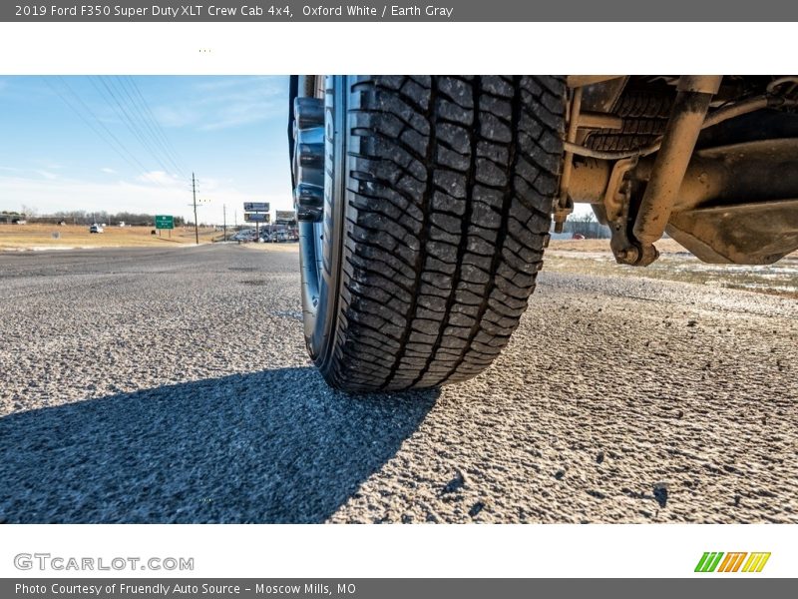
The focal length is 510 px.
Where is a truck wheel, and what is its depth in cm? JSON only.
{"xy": [420, 220], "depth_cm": 61.8}
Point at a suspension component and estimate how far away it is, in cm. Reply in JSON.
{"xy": [672, 159], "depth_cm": 70.9}
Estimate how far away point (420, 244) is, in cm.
62.8
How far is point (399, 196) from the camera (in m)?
0.605
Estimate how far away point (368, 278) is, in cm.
64.3
